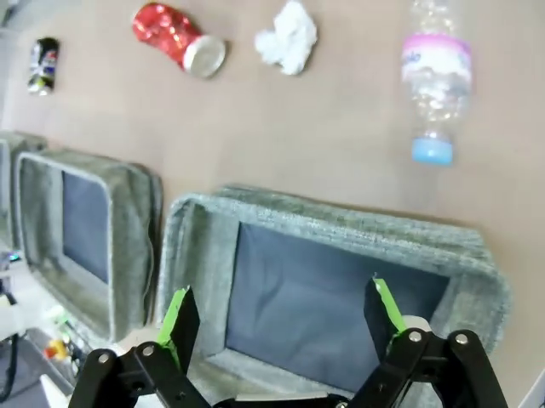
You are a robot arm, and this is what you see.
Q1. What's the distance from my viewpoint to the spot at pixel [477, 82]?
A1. 20.9 centimetres.

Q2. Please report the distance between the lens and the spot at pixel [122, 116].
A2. I'd say 38.2 centimetres.

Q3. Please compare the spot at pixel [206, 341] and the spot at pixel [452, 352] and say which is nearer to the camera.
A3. I'd say the spot at pixel [452, 352].

